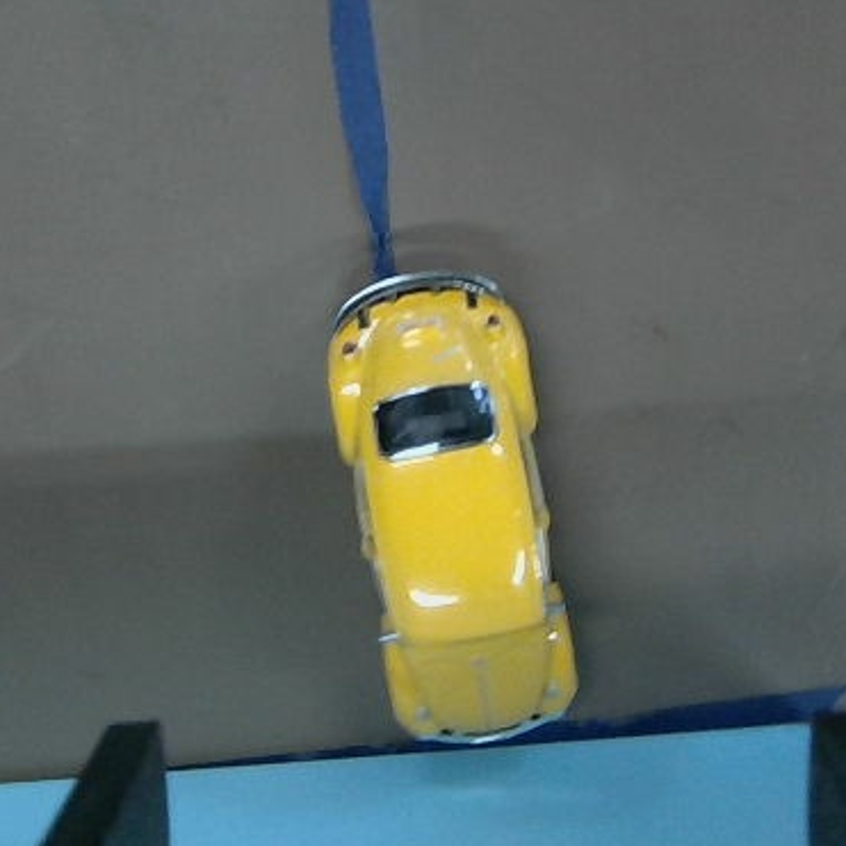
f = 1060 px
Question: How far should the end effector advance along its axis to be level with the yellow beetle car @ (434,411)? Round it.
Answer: 3 inches.

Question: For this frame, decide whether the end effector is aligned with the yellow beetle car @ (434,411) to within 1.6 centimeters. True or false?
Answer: False.

